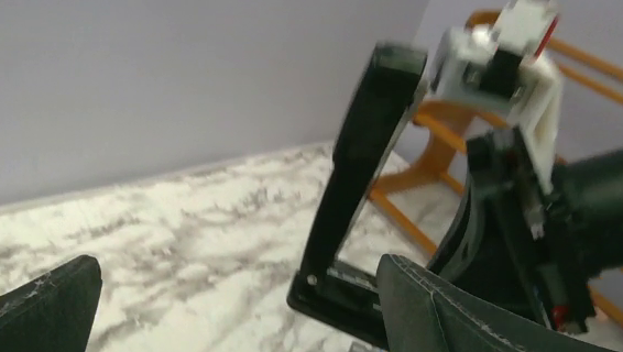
The range offset of the spot at pixel column 54, row 7 beyond the spot at pixel column 507, row 92 is 29.7 centimetres.
The segment joining the spot at pixel column 120, row 99 and the spot at pixel column 325, row 239 has a length of 45.3 centimetres.
In camera coordinates, the spot at pixel column 325, row 239 has a depth of 27.9 centimetres.
The distance between the lens and the spot at pixel column 120, row 99 is 62.1 centimetres.
The z-distance from the camera to the spot at pixel column 569, row 65 is 68.9 centimetres.
The range from the camera to the spot at pixel column 535, row 350 is 7.7 centimetres.
